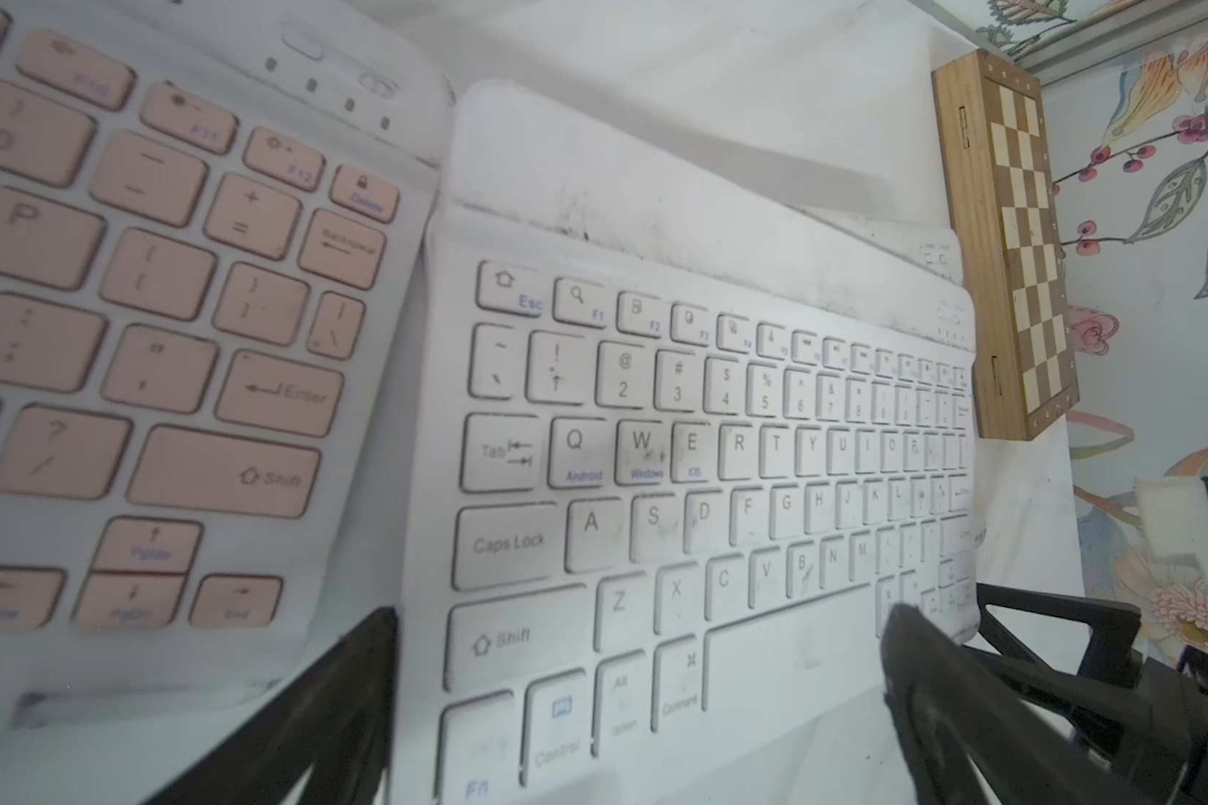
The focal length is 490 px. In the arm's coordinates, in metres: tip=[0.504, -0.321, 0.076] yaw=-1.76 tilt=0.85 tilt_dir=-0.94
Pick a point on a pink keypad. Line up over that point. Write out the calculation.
Pink keypad: pixel (143, 311)
Going straight down, the gripper lands at: (586, 600)
Error right in the image ≈ -0.083 m
Error up in the image ≈ 0.060 m
Image right, in the arm's axes = (cos(yaw), sin(yaw)) = (cos(-1.76), sin(-1.76)) = (-0.188, -0.982)
Image up, in the arm's axes = (-sin(yaw), cos(yaw)) = (0.982, -0.188)
Move = error right × image right + error up × image up = -0.083 × (-0.188, -0.982) + 0.060 × (0.982, -0.188) = (0.075, 0.070) m
Goal = tip + move = (0.504, -0.321) + (0.075, 0.070) = (0.579, -0.251) m
Length of the move = √(0.075² + 0.070²) = 0.103 m
Lined up already (within 0.02 m)? 0.103 ≥ 0.02, so no
